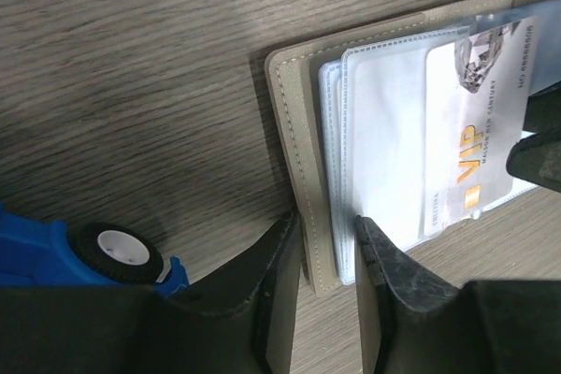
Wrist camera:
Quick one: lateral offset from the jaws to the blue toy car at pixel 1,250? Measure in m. 0.074 to the left
